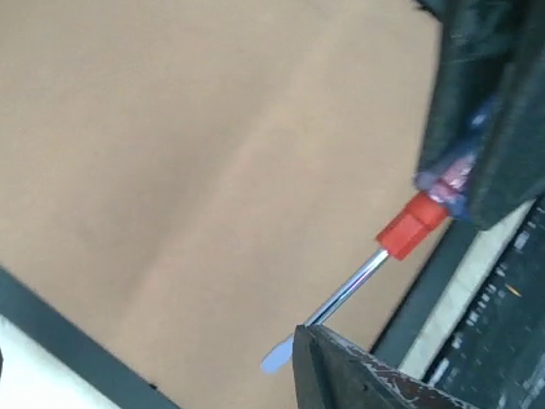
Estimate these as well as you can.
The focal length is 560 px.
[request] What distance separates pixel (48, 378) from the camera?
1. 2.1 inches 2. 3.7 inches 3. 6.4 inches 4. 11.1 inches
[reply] 4. 11.1 inches
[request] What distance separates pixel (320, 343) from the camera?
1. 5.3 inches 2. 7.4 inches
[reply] 1. 5.3 inches
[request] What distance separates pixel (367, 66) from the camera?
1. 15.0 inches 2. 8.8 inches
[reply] 1. 15.0 inches
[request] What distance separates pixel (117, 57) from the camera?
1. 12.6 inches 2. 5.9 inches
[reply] 1. 12.6 inches
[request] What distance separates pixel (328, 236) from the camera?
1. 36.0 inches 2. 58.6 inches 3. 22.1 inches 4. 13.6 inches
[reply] 4. 13.6 inches
